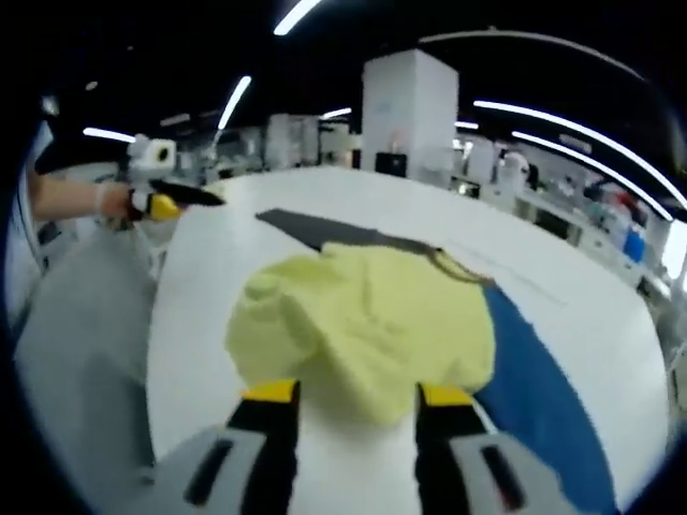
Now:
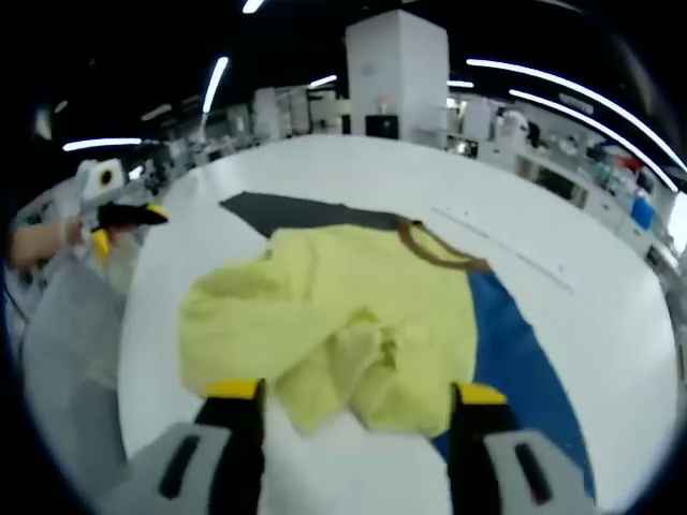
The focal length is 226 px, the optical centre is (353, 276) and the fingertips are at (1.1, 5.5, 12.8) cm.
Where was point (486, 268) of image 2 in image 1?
[495, 285]
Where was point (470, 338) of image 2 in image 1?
[489, 339]
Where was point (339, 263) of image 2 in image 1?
[386, 273]
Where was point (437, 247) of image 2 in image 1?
[456, 268]
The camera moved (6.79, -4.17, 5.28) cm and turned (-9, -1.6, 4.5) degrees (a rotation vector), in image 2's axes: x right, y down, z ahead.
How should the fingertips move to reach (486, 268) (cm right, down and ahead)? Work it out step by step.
Same point in image 1: (495, 285)
Lens distortion: noticeable, but triangulation still works here
With the camera's turn undone = (495, 285) rotated by (9, 1.6, -4.5) degrees = (504, 237)
Disparity in y = 237 - 268 = -31 px
Pixels from centre = 237 - 276 = -39 px
Depth = (focal length × move down - pixels from centre × move ahead) / disparity = (226 × (-4.17) - (-39) × 5.28) / (-31) = (-942.42 - (-205.92)) / (-31) = -736.5 / (-31) = 23.8 cm
Right of the camera ≈ 16.1 cm
Down from the camera ≈ -0.9 cm
Offset = (right, down, depth) - fingertips = (16.1, -0.9, 23.8) - (1.1, 5.5, 12.8) = (15.0, -6.4, 11.0) cm
Between the fingers? no
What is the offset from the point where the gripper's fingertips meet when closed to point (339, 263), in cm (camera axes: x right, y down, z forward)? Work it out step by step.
Same point in image 1: (386, 273)
Lens distortion: small
With the camera's turn undone = (386, 273) rotated by (9, 1.6, -4.5) degrees = (391, 234)
Disparity in x = 391 - 339 = 52 px
Pixels from centre = 391 - 353 = 38 px
Depth = (focal length × move right - pixels from centre × move ahead) / disparity = (226 × 6.79 - 38 × 5.28) / 52 = (1534.54 - 200.64) / 52 = 1333.9 / 52 = 25.7 cm
Right of the camera = (x - centre x) × depth / focal length = (339 - 353) × 25.7 / 226 = -1.6 cm
Down from the camera = (y - centre y) × depth / focal length = (263 - 276) × 25.7 / 226 = -1.5 cm
Offset = (right, down, depth) - fingertips = (-1.6, -1.5, 25.7) - (1.1, 5.5, 12.8) = (-2.7, -7.0, 12.9) cm
Between the fingers? no
